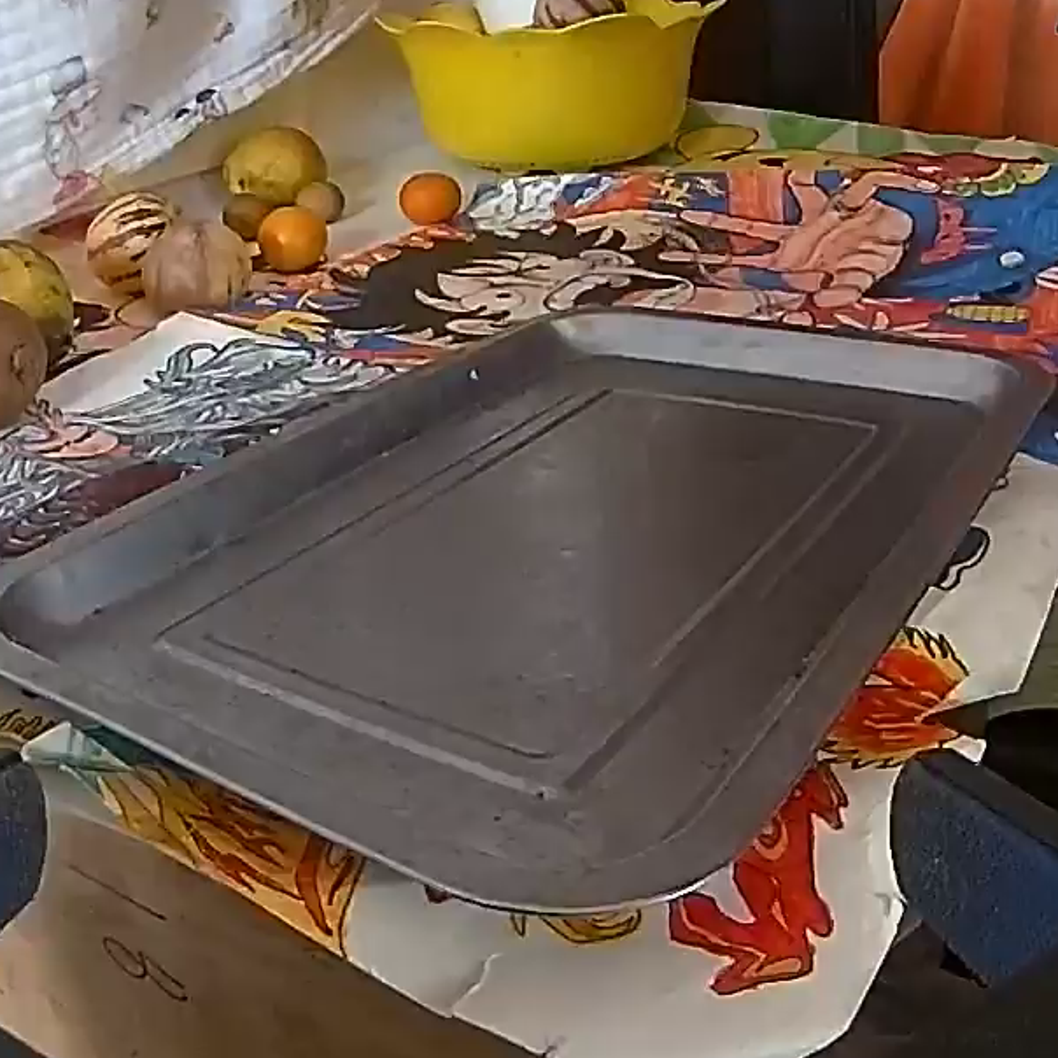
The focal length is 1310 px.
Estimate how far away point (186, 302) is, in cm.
56.6
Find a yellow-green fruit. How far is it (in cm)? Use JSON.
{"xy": [9, 270], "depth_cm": 50.7}
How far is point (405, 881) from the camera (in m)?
0.226
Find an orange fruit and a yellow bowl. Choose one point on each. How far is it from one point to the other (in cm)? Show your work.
Orange fruit: at (291, 239), depth ≈ 62.8 cm
Yellow bowl: at (584, 95), depth ≈ 74.8 cm
Difference in the image plane ≈ 18.6 cm
Depth difference = 74.8 - 62.8 = 12.0 cm
Total distance = sqrt(difference in the image plane^2 + depth difference^2) = sqrt(18.6^2 + 12.0^2) = 22.1 cm
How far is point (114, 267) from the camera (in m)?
0.601
